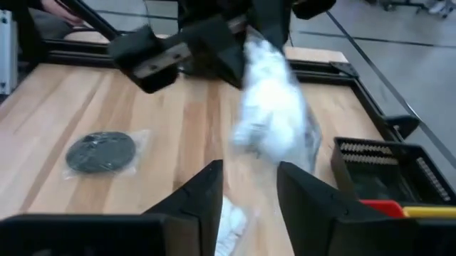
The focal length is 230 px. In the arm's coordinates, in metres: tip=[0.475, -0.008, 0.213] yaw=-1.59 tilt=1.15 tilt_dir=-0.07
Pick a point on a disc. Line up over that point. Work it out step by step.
Disc: pixel (102, 153)
Going straight down, the gripper lands: below the image
Gap right in the image ~ -0.181 m
Gap up in the image ~ 0.153 m
Image right, in the arm's axes = (cos(yaw), sin(yaw)) = (cos(-1.59), sin(-1.59)) = (-0.019, -1.000)
Image up, in the arm's axes = (-sin(yaw), cos(yaw)) = (1.000, -0.019)
Move = gap right * image right + gap up * image up = -0.181 * (-0.019, -1.000) + 0.153 * (1.000, -0.019) = (0.156, 0.178) m
Goal = tip + move = (0.475, -0.008) + (0.156, 0.178) = (0.631, 0.170) m
Distance to move = sqrt(0.156**2 + 0.178**2) = 0.237 m
Lined up before moving (within 0.02 m)? 0.237 >= 0.02, so no
